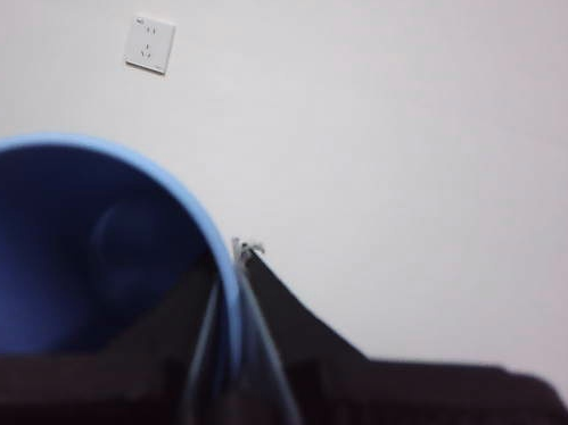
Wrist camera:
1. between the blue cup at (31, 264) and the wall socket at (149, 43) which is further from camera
the wall socket
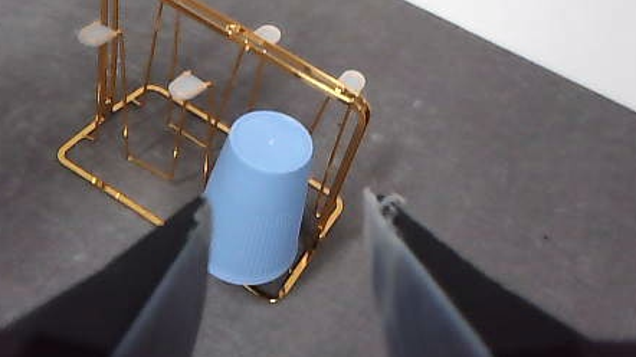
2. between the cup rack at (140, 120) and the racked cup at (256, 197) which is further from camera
the cup rack
